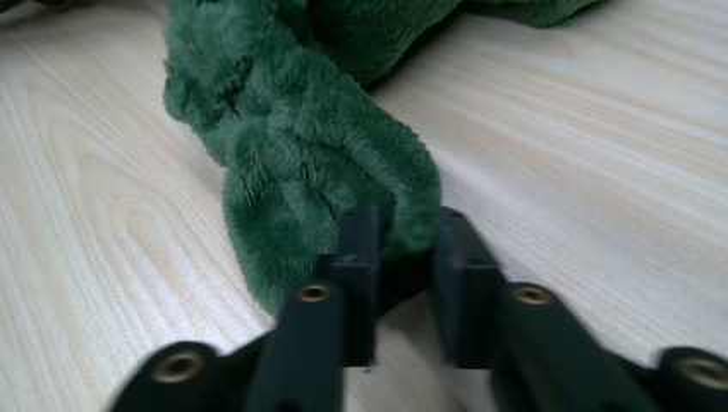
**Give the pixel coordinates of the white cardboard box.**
White cardboard box not visible.

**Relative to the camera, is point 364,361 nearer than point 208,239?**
Yes.

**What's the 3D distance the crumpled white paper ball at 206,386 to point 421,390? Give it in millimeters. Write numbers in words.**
Can't see any crumpled white paper ball.

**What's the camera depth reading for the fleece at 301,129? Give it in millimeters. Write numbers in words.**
Ninety-six millimetres.

